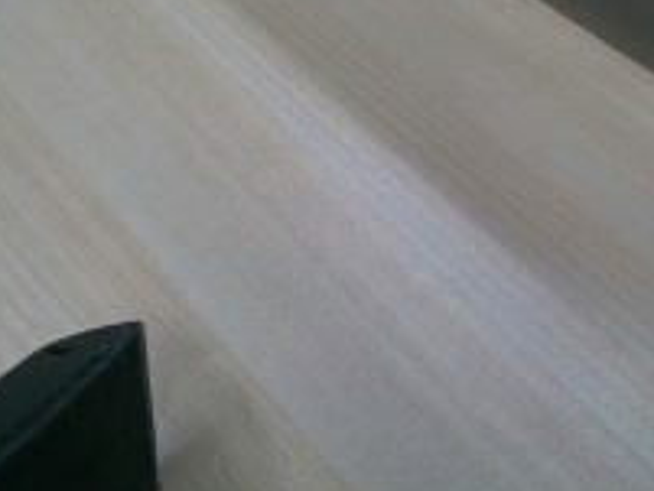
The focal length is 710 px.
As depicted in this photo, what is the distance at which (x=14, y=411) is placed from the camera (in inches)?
2.49

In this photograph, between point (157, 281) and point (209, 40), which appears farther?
point (209, 40)

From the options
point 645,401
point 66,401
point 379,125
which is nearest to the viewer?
point 66,401

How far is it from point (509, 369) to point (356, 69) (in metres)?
0.065

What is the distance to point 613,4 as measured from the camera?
0.138 meters

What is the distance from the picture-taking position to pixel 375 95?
132 millimetres

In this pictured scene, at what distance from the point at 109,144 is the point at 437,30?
0.065 m

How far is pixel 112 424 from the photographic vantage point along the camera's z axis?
0.074 m

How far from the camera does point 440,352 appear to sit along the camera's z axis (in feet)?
0.342

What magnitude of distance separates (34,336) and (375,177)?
6.0 centimetres

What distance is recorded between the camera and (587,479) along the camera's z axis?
92mm

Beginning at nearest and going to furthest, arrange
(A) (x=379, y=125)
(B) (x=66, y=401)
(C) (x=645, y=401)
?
(B) (x=66, y=401)
(C) (x=645, y=401)
(A) (x=379, y=125)

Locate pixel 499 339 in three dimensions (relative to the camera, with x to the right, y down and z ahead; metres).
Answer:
(0.026, 0.014, 0.104)

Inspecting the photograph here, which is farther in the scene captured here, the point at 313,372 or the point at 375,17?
the point at 375,17

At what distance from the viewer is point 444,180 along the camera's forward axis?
0.121m

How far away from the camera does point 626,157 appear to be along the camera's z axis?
0.120 m

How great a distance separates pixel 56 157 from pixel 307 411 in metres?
0.066

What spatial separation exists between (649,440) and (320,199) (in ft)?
0.210

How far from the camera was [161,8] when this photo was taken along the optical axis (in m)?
0.150

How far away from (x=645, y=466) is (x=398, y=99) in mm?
76

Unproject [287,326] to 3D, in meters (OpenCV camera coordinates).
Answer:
(-0.006, 0.013, 0.109)

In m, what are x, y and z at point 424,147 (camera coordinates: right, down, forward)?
(0.017, -0.017, 0.125)

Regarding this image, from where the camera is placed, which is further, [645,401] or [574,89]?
[574,89]
